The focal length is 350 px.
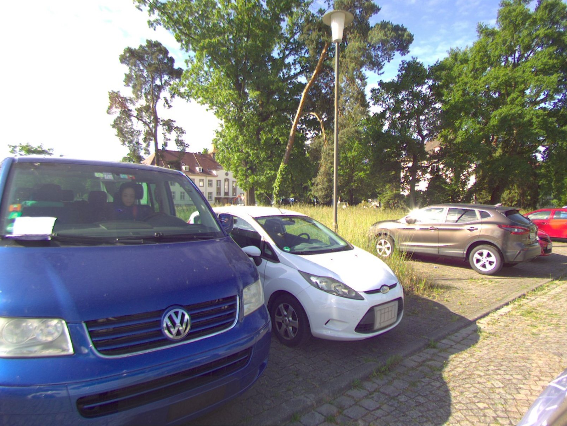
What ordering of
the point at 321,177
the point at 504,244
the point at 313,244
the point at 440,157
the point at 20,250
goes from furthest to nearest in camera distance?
the point at 440,157, the point at 321,177, the point at 504,244, the point at 313,244, the point at 20,250

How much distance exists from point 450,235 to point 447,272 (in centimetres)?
110

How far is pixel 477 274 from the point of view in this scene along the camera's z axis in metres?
8.04

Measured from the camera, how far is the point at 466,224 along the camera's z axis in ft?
28.0

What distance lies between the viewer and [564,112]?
45247mm

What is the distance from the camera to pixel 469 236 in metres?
8.50

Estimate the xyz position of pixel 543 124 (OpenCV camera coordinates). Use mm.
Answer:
(27876, -9159, 38088)

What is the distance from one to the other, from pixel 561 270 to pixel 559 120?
40528 millimetres

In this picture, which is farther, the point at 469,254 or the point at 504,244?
the point at 469,254

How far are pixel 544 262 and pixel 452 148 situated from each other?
102ft

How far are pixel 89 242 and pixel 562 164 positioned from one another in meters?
50.3

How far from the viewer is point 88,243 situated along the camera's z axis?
2234 millimetres

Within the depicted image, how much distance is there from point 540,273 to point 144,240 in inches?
358

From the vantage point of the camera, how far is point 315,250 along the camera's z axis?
13.9 feet

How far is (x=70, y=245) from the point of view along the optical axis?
6.99 feet

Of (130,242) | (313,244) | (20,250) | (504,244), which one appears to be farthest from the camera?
(504,244)

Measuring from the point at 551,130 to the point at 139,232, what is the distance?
154 ft

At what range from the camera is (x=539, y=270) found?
8.62 meters

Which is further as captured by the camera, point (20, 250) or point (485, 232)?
point (485, 232)

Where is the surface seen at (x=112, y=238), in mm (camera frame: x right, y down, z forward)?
(-1167, 164, 2385)

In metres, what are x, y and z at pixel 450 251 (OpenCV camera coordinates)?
(4.14, 0.92, 8.79)

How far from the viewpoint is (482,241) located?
27.8 ft

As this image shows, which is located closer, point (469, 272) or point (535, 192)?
point (469, 272)
